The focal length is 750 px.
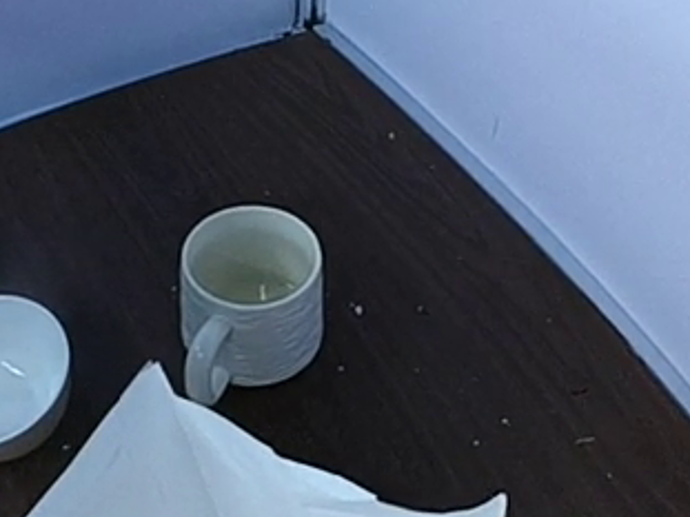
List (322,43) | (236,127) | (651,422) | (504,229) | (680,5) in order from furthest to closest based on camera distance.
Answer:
(322,43), (236,127), (504,229), (651,422), (680,5)

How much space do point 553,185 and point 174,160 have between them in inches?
13.31

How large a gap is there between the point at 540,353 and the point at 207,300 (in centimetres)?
25.9

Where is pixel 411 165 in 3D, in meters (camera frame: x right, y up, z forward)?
(0.061, 0.085, 0.689)

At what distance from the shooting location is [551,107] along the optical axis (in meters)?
0.616

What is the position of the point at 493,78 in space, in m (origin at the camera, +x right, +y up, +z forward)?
(0.136, 0.163, 0.663)

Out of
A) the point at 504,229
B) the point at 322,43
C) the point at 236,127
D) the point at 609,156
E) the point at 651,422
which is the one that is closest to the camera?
the point at 651,422

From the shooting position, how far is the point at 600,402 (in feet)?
1.758

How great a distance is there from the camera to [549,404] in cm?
52.9

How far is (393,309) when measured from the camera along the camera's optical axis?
0.574 meters

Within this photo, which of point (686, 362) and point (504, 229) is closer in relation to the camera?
point (686, 362)

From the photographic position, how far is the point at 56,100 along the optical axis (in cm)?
76.8

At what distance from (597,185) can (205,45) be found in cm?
47.0

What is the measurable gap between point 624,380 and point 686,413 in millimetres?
58

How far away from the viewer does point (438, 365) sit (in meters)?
0.544

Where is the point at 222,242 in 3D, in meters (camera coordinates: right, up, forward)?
(-0.085, 0.011, 0.523)

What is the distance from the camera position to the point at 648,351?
22.95 inches

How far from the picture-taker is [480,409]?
1.711 feet

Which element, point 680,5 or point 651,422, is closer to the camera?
point 680,5

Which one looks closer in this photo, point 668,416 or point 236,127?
point 668,416

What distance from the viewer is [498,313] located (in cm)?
58.1

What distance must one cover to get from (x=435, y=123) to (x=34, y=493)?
508mm

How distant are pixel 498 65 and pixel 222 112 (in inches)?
10.42
